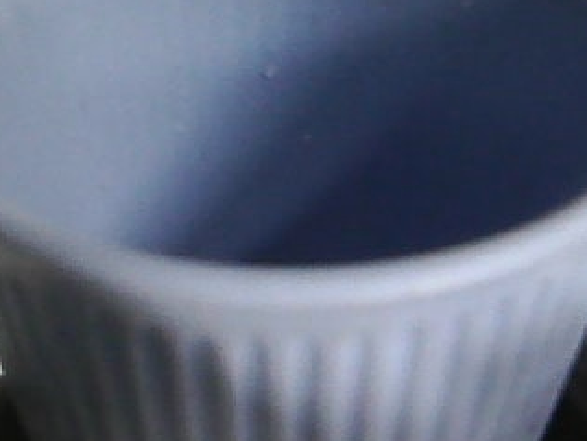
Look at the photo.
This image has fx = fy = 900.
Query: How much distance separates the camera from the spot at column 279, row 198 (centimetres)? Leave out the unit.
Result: 15.6
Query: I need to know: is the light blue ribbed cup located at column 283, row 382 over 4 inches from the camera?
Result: no
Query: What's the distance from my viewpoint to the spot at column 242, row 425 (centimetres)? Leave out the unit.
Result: 7.9
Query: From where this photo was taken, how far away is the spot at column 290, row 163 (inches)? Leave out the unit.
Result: 6.1
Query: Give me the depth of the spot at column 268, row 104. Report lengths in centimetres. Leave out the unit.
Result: 14.9
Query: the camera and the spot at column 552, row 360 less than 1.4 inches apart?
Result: no
